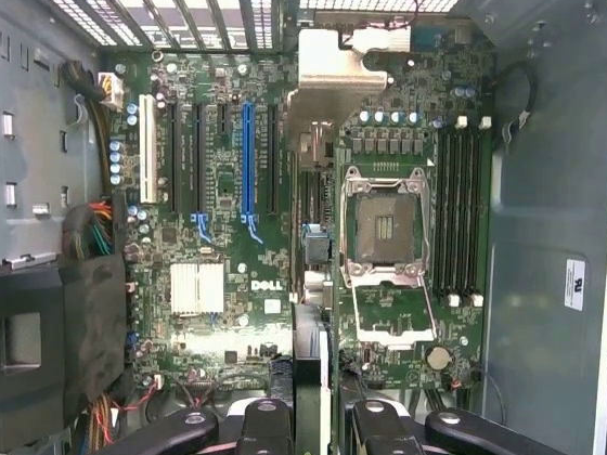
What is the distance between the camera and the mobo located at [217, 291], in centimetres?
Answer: 35.7 cm
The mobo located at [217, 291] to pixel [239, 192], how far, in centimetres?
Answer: 8.6 cm
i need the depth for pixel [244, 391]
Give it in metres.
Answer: 0.367 m
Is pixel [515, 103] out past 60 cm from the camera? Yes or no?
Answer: No
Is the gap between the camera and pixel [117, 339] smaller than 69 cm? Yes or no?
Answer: Yes
